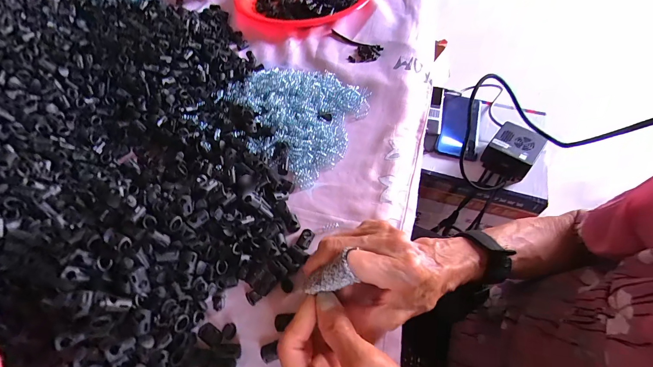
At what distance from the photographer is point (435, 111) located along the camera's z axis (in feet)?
1.862

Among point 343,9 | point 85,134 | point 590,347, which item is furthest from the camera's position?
point 343,9

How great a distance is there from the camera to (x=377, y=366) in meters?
0.184

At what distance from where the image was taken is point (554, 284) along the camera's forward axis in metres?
0.312

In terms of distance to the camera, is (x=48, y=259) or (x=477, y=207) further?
(x=477, y=207)

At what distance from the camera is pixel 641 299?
23.1 cm

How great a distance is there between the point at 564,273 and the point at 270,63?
0.479 metres

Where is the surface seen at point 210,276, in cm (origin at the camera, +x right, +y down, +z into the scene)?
(-10.8, 8.7, 28.2)

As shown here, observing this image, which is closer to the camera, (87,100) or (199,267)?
(199,267)

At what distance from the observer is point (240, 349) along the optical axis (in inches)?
10.07

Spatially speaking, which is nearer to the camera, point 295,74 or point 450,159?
point 295,74

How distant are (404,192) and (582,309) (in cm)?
19.0

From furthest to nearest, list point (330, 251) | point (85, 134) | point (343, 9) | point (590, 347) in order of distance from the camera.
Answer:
point (343, 9) → point (85, 134) → point (590, 347) → point (330, 251)

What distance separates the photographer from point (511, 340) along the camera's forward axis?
303 mm

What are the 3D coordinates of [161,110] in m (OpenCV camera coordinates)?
(-0.223, -0.098, 0.409)

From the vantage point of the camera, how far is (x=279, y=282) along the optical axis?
0.919 ft

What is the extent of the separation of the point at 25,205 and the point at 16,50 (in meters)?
0.223

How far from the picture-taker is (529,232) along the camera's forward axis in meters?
0.333

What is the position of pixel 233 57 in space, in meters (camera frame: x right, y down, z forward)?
(-0.149, -0.202, 0.485)

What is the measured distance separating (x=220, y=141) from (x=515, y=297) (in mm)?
380

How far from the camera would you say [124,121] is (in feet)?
1.329

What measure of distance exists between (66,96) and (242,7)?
33.1 centimetres

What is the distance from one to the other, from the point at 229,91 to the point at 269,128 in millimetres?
113
